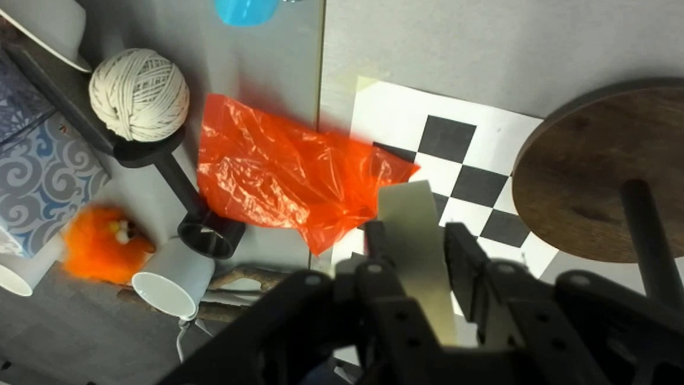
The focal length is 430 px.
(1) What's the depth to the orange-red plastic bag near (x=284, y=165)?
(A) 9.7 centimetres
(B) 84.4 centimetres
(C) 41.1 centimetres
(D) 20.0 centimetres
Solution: (C) 41.1 centimetres
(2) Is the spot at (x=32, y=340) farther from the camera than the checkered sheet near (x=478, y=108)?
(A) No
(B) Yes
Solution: (B) Yes
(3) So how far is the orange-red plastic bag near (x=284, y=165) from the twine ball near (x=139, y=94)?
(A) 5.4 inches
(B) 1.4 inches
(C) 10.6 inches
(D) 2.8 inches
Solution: (A) 5.4 inches
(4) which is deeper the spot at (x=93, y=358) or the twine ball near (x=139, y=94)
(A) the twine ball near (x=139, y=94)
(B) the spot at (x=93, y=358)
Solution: (B) the spot at (x=93, y=358)
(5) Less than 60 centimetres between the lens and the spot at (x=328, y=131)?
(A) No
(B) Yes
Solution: (B) Yes
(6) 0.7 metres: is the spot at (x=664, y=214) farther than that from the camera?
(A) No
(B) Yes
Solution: (A) No
